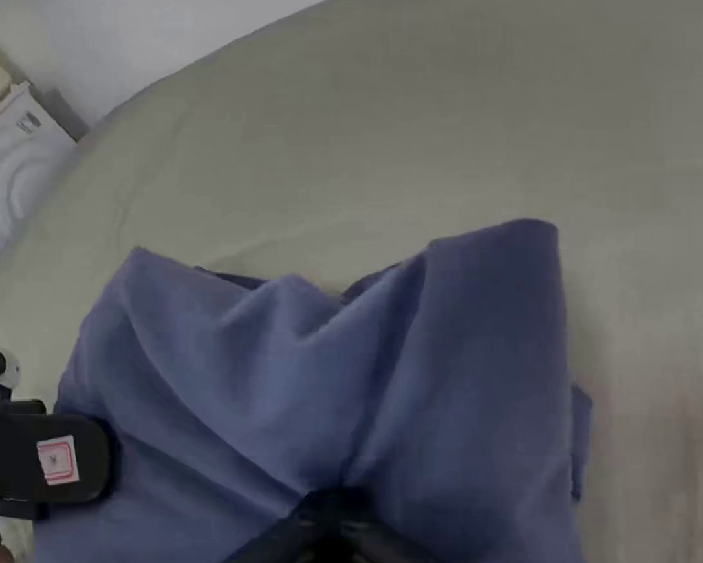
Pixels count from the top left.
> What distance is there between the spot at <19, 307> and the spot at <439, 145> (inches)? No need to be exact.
21 in
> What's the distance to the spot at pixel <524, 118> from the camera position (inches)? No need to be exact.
7 in
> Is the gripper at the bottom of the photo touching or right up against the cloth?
Yes, the gripper at the bottom is right up against the cloth.
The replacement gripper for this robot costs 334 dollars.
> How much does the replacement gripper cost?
334 dollars
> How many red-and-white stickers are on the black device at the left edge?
Just one
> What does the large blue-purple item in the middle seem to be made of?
Soft fabric
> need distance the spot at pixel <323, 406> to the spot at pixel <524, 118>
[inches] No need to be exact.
7 in
